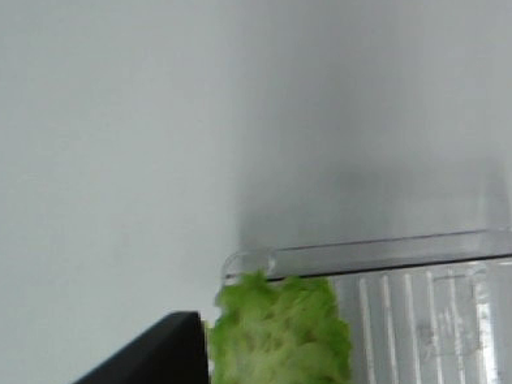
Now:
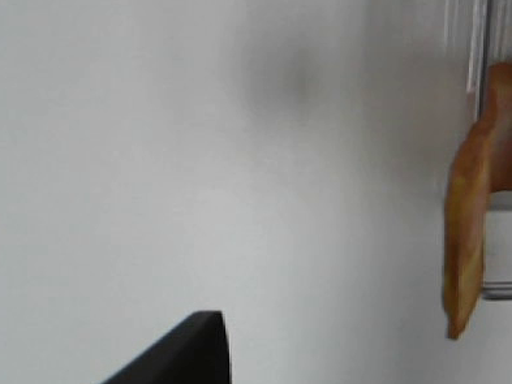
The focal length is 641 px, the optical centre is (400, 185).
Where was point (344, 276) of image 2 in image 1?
out of view
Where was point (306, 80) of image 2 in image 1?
out of view
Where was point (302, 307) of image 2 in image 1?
out of view
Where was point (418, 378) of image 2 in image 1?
out of view
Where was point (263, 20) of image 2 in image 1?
out of view
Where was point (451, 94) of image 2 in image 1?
out of view
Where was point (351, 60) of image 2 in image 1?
out of view
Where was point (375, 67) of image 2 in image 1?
out of view
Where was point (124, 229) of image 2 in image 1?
out of view
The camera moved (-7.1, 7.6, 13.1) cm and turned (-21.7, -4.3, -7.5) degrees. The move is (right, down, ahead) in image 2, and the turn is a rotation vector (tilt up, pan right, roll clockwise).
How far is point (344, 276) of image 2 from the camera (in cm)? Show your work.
In image 1: out of view, so can't triangulate
Depth by eye ≈ 23.2 cm
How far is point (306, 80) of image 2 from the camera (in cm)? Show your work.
In image 1: out of view, so can't triangulate
Depth by eye ≈ 20.8 cm
